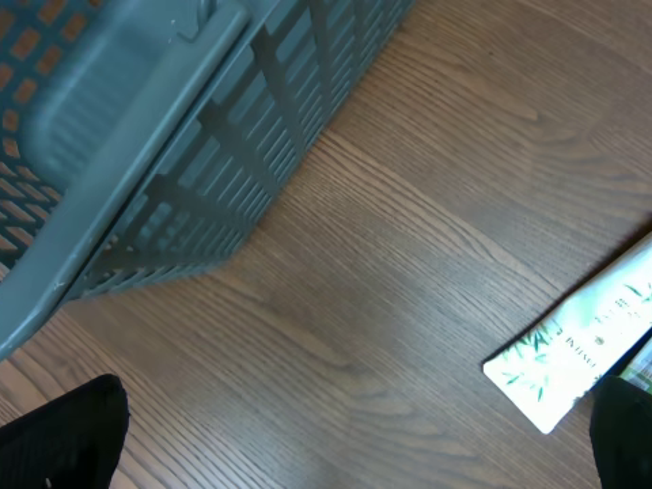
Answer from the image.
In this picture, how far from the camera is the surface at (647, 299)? 328 millimeters
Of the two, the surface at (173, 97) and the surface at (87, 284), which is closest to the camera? the surface at (173, 97)
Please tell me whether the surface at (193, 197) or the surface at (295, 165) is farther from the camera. the surface at (295, 165)
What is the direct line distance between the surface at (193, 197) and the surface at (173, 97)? 89 millimeters
